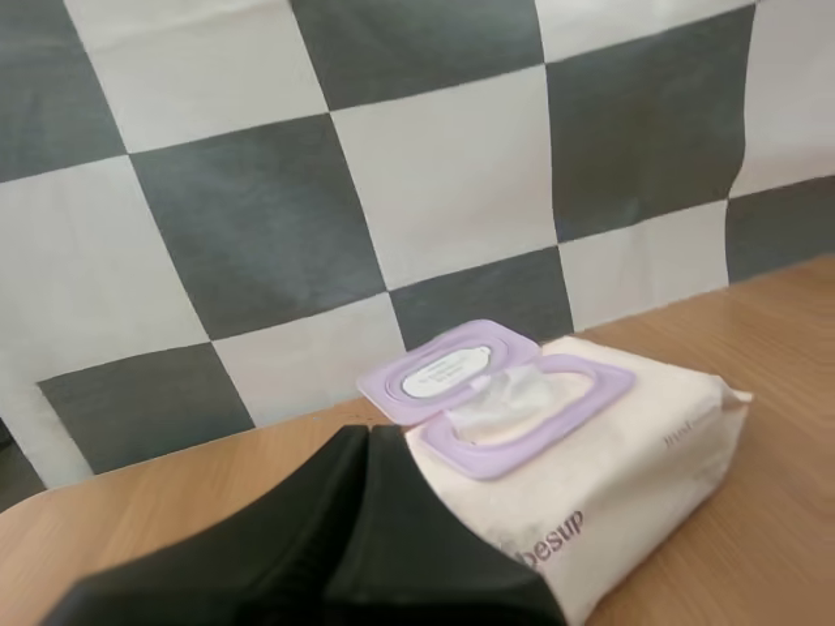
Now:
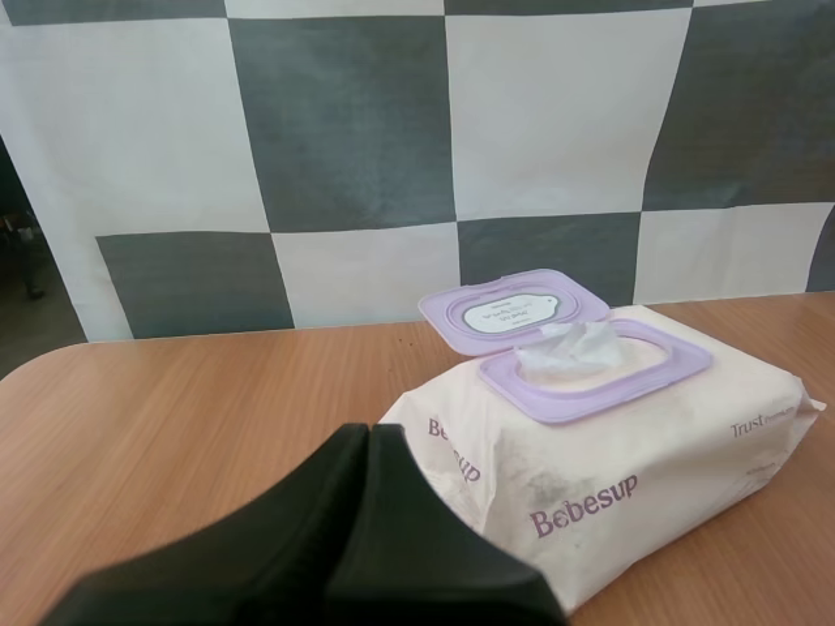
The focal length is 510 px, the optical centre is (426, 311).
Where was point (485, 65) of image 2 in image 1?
[378, 147]
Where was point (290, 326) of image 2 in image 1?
[251, 427]
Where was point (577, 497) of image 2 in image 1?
[527, 546]
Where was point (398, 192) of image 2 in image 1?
[325, 276]
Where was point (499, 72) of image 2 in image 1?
[391, 150]
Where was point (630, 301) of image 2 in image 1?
[569, 330]
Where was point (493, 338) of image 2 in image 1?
[431, 402]
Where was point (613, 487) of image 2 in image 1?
[560, 527]
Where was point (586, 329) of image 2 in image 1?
[509, 376]
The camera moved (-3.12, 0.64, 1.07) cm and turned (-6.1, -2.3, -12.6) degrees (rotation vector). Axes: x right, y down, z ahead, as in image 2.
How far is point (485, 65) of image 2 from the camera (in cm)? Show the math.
Match in image 1: (378, 147)
Lens distortion: small
With the camera's turn undone = (378, 147) rotated by (6.1, 2.3, 12.6) degrees = (441, 81)
Shift in x = 441 − 485 = -44 px
Pixels from centre = 441 − 426 = 15 px
Depth = (focal length × move right − pixels from centre × move ahead) / shift = (510 × (-3.12) − 15 × 1.07) / (-44) = (-1591.2 − 16.05) / (-44) = -1607.25 / (-44) = 36.5 cm
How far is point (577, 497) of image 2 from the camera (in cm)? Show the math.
Match in image 1: (527, 546)
Lens distortion: small
With the camera's turn undone = (527, 546) rotated by (6.1, 2.3, 12.6) degrees = (497, 502)
Shift in x = 497 − 577 = -80 px
Pixels from centre = 497 − 426 = 71 px
Depth = (focal length × move right − pixels from centre × move ahead) / shift = (510 × (-3.12) − 71 × 1.07) / (-80) = (-1591.2 − 75.97) / (-80) = -1667.17 / (-80) = 20.8 cm
